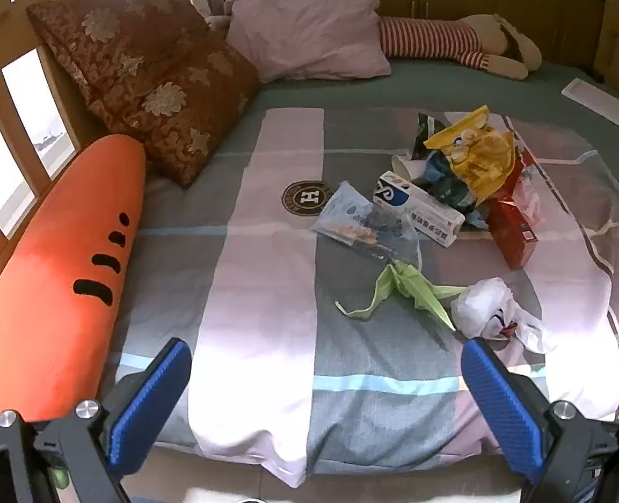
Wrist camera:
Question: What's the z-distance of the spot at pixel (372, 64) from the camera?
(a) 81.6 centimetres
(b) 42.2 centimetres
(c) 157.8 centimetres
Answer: a

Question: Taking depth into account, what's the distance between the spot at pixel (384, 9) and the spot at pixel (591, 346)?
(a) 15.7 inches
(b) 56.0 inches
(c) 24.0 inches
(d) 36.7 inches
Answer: b

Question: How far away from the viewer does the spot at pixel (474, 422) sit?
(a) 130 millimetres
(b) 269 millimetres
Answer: b

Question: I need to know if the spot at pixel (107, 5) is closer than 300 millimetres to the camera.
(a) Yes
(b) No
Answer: b

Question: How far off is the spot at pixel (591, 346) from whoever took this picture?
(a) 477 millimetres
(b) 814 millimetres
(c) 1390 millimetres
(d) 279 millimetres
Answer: d

